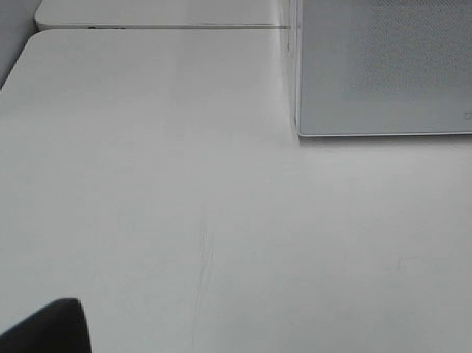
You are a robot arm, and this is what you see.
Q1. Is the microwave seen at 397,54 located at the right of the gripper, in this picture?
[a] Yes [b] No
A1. [a]

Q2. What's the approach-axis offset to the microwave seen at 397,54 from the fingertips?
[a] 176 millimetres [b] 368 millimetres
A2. [b]

